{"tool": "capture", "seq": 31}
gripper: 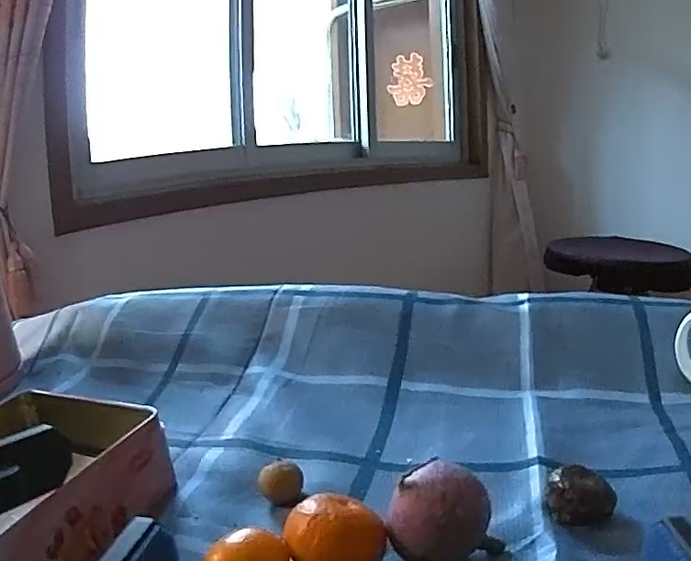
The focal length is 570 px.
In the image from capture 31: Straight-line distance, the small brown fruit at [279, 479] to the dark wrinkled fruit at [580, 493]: 6.4 inches.
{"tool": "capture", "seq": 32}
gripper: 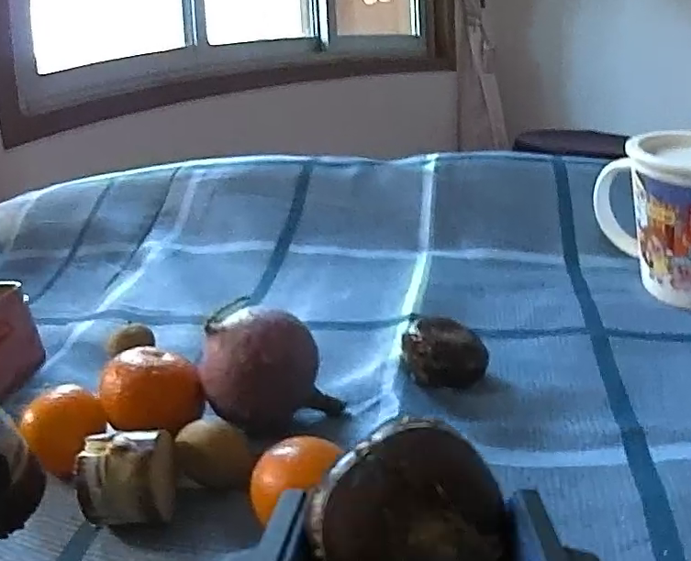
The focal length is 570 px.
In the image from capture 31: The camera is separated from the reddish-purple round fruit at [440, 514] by 8.7 inches.
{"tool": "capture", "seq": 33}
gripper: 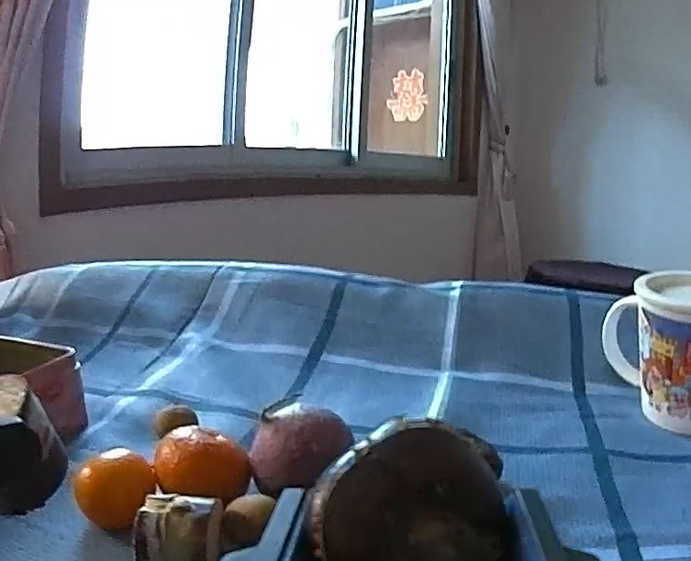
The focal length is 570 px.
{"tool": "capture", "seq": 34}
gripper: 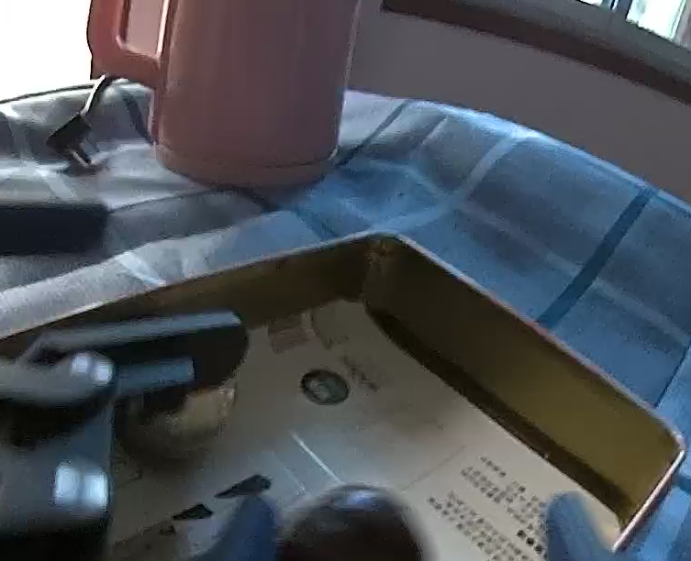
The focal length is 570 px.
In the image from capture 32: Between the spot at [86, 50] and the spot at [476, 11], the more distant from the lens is the spot at [476, 11].
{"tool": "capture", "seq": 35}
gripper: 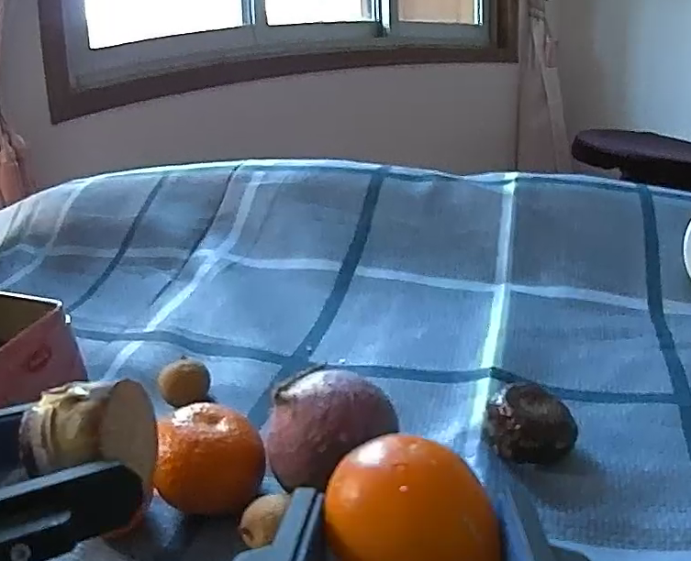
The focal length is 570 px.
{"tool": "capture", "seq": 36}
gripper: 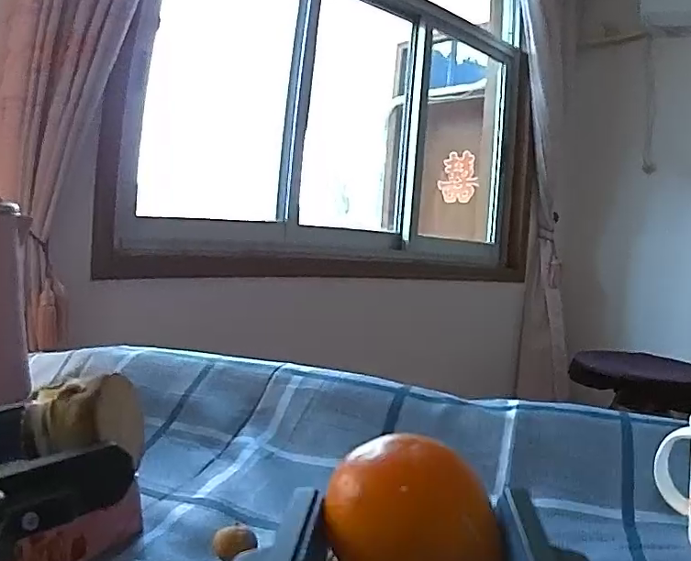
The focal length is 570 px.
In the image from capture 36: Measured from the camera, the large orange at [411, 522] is 3.8 inches away.
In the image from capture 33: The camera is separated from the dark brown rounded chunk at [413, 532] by 3.7 inches.
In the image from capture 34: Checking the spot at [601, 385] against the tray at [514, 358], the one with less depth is the spot at [601, 385].
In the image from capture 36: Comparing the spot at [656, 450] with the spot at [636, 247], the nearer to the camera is the spot at [656, 450].
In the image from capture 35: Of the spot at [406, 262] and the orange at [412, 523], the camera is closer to the orange at [412, 523].
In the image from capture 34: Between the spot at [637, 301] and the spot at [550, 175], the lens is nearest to the spot at [637, 301].
